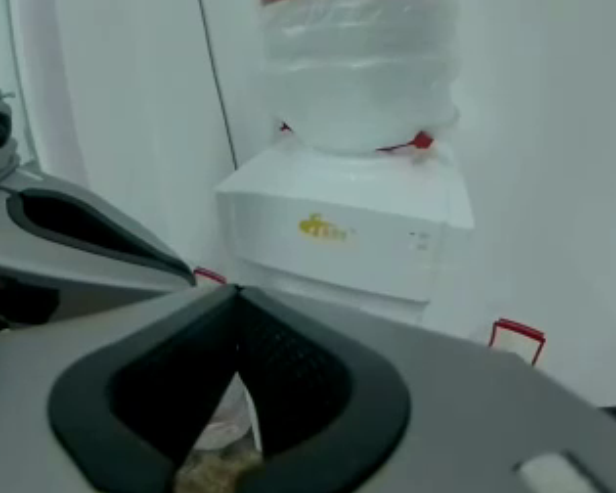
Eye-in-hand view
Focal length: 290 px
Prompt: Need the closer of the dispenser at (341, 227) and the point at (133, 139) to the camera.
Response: dispenser at (341, 227)

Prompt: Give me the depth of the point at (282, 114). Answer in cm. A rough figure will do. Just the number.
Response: 36

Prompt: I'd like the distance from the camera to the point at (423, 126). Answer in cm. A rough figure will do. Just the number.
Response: 33

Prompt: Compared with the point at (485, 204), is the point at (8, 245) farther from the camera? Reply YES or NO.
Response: NO

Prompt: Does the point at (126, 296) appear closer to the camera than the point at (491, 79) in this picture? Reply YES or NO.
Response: YES

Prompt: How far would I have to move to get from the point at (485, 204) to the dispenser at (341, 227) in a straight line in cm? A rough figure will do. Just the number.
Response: 36

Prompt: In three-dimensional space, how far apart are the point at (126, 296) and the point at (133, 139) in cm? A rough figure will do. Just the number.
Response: 73

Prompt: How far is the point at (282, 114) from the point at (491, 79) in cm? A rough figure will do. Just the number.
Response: 35

